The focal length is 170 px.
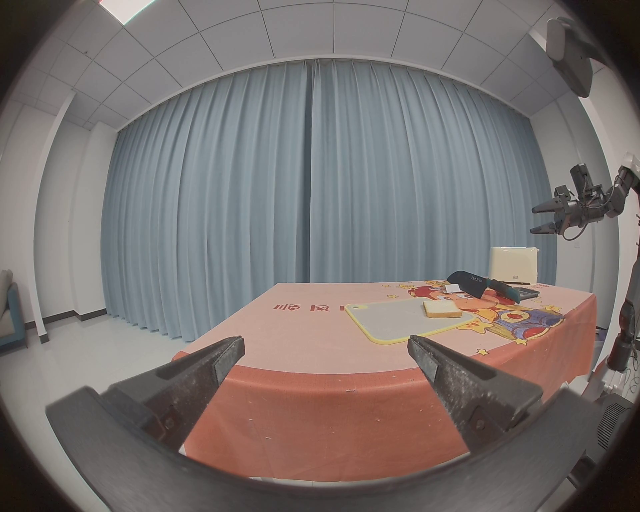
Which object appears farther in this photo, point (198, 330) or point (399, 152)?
point (198, 330)

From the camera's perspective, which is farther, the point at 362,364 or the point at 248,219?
the point at 248,219

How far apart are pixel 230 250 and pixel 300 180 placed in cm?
75.2

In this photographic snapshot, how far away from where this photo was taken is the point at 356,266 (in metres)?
1.237

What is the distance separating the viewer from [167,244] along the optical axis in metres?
1.303

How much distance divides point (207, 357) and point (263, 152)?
1.495m

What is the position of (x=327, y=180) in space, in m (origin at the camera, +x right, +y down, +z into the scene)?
(0.061, -0.539, 1.210)

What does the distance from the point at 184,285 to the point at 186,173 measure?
3.397 feet

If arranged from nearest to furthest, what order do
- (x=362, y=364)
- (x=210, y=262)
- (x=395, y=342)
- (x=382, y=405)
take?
(x=382, y=405), (x=362, y=364), (x=395, y=342), (x=210, y=262)

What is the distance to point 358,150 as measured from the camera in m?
1.183

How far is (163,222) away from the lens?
130.0cm

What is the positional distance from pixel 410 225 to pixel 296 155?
3.238 ft

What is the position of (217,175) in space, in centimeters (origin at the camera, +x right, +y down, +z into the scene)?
(-85.5, -66.4, 124.8)

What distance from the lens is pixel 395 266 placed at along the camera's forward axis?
46.49 inches

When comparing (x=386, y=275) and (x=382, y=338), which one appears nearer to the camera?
(x=382, y=338)

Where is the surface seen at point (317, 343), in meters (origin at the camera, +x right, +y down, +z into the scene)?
(-0.003, 0.141, 0.253)

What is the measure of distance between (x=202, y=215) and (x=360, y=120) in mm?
1525

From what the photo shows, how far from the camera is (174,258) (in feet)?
4.249

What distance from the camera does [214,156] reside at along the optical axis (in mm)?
1227

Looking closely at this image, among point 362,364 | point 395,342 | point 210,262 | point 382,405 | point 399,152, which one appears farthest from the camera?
point 210,262

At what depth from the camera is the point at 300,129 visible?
46.41 inches

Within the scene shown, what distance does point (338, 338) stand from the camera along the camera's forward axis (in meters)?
0.270

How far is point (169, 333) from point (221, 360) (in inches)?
82.23
